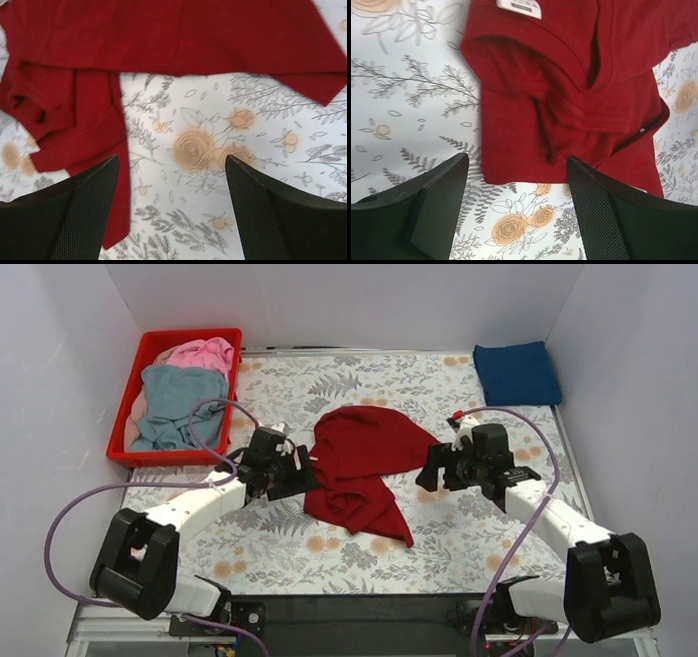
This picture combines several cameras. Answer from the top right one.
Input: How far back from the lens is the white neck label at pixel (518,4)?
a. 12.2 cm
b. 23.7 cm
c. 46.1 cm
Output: a
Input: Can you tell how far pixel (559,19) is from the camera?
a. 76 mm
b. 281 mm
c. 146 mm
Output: c
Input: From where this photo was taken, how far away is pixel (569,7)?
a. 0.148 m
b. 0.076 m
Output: a
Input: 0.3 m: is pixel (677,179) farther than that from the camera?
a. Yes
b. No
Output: a
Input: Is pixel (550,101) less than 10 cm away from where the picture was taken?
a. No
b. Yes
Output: a
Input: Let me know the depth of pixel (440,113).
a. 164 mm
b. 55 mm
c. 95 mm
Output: a
